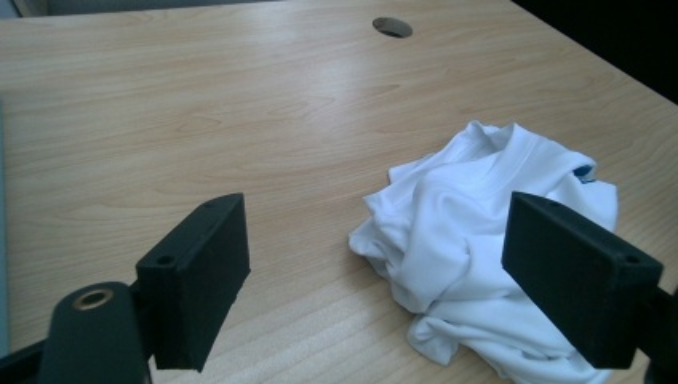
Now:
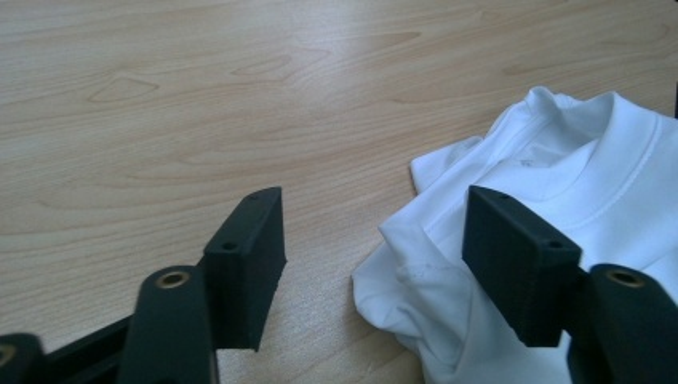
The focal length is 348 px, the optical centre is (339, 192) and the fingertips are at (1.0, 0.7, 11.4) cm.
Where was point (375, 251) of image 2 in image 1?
[365, 222]
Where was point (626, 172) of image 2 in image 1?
[513, 168]
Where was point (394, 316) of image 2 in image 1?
[370, 248]
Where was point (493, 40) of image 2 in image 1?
[453, 90]
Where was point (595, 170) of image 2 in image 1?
[498, 167]
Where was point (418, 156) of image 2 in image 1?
[395, 166]
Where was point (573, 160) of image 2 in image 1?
[485, 162]
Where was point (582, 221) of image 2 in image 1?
[487, 196]
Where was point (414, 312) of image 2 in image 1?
[381, 244]
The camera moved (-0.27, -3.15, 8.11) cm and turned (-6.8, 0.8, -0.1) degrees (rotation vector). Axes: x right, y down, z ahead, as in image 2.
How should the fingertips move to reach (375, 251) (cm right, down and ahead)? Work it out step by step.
In image 1: (365, 222)
Lens distortion: small
Corrected for the turn = (365, 222) rotated by (6.8, -0.8, 0.1) degrees = (360, 181)
Parallax in y = 181 - 251 = -70 px
Pixels from centre = 181 - 192 = -11 px
Depth = (focal length * move down - pixels from centre * move ahead) / parallax = (348 * (-3.15) - (-11) * 8.11) / (-70) = (-1096.2 - (-89.21)) / (-70) = -1006.99 / (-70) = 14.4 cm
Right of the camera = (x - centre x) * depth / focal length = (375 - 339) * 14.4 / 348 = 1.5 cm
Down from the camera = (y - centre y) * depth / focal length = (251 - 192) * 14.4 / 348 = 2.4 cm
From the fingertips = (right, down, depth) - fingertips = (1.5, 2.4, 14.4) - (1.0, 0.7, 11.4) = (0.5, 1.7, 3.0) cm
If I closed now, would that point be between the fingertips? no
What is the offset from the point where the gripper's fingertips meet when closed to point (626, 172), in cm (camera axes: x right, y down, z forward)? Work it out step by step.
In image 1: (513, 168)
Lens distortion: small
Corrected for the turn = (513, 168) rotated by (6.8, -0.8, 0.1) degrees = (510, 127)
Parallax in x = 510 - 626 = -116 px
Pixels from centre = 510 - 339 = 171 px
Depth = (focal length * move right - pixels from centre * move ahead) / parallax = (348 * (-0.27) - 171 * 8.11) / (-116) = (-93.96 - 1386.81) / (-116) = -1480.77 / (-116) = 12.8 cm
Right of the camera ≈ 10.7 cm
Down from the camera ≈ -0.8 cm
From the fingertips = (right, down, depth) - fingertips = (10.7, -0.8, 12.8) - (1.0, 0.7, 11.4) = (9.7, -1.5, 1.4) cm
If I closed now, would that point be between the fingertips? no
